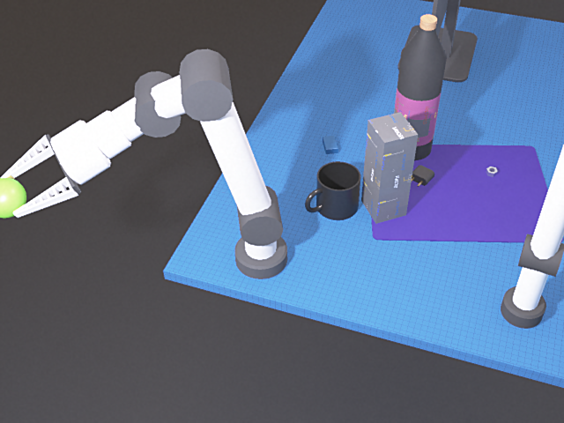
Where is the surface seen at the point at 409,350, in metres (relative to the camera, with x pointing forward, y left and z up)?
(2.207, -0.377, -0.411)

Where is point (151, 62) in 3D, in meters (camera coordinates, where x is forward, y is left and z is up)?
(3.298, 0.579, 0.660)

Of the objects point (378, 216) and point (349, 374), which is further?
point (349, 374)

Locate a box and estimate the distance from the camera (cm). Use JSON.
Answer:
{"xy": [388, 166], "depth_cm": 134.7}

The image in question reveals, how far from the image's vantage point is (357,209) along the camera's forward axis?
4.825ft

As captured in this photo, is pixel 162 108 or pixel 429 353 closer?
pixel 162 108

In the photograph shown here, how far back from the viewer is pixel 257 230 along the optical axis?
50.03 inches

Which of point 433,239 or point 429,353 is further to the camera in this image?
point 429,353

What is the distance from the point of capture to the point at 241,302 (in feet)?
7.682

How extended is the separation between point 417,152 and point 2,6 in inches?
110.79

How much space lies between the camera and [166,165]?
9.214 feet

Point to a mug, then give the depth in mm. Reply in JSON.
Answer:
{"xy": [336, 199], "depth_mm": 1418}

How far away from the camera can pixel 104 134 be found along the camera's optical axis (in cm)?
117.5

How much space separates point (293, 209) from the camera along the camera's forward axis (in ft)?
4.860

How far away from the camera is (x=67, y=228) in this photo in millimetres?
2581

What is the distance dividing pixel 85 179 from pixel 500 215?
0.788 m

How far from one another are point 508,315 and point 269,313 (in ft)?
3.731

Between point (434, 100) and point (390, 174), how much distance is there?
0.701 feet

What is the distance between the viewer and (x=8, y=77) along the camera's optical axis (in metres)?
3.227
